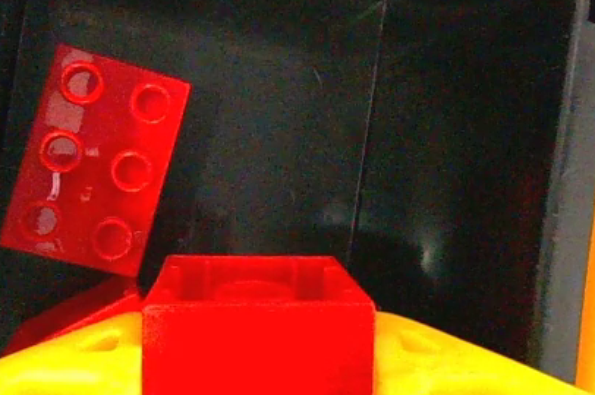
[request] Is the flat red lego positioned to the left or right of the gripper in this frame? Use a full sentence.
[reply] Relative to my fingers, the flat red lego is on my left.
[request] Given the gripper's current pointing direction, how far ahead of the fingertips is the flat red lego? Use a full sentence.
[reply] The approach depth from the fingertips to the flat red lego is about 4.4 centimeters.
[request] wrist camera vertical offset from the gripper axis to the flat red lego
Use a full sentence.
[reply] On the wrist cam picture, the flat red lego is away from where the fingers aim, vertically, by 0.7 centimeters up.
